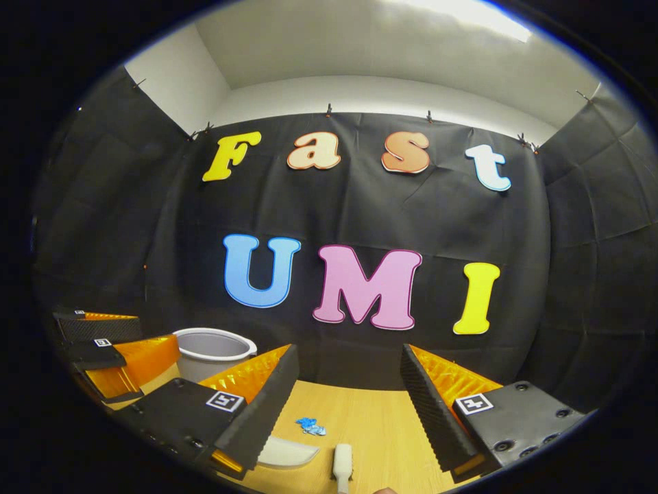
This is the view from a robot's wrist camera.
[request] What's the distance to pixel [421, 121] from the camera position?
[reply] Around 0.846 meters.
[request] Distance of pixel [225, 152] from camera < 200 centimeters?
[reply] Yes.
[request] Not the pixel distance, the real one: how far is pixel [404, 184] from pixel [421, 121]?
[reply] Around 0.482 meters.
